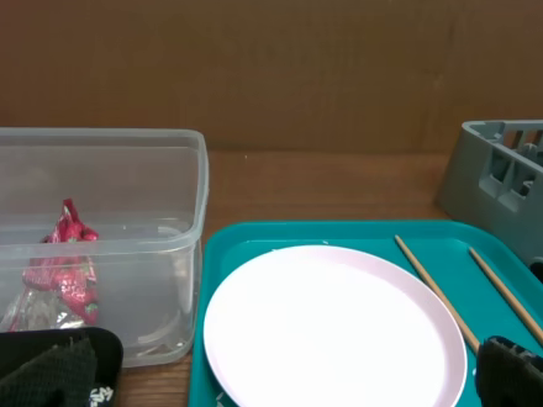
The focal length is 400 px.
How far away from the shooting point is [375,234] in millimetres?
423

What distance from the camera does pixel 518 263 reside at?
14.74 inches

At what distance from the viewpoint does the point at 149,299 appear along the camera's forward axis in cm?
25.2

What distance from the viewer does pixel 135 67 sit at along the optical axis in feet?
1.813

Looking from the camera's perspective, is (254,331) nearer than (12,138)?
Yes

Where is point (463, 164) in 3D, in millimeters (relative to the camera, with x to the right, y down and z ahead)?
(227, -46, 463)

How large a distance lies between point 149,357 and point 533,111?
663mm

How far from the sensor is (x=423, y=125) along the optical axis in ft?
2.037

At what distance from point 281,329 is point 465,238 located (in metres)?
0.241

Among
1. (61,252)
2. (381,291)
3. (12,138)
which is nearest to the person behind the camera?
(61,252)

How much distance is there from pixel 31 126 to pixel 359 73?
0.477 m

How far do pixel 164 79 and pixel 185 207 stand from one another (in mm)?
240

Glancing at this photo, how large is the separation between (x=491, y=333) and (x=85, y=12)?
0.575 meters

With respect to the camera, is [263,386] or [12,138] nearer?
[263,386]

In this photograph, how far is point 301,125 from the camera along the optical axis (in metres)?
0.607

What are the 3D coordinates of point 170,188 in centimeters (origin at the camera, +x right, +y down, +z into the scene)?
(-9.8, -1.5, 39.9)

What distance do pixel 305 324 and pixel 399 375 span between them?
0.077m

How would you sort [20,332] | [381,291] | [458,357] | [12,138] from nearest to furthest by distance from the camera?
[20,332] < [458,357] < [381,291] < [12,138]

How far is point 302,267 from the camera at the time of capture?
35.1cm

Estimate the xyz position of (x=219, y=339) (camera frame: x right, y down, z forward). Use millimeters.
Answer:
(-36, 95, 279)

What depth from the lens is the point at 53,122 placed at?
0.586 metres

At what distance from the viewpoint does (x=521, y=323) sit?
323 mm

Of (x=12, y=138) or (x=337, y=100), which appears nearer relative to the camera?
(x=12, y=138)
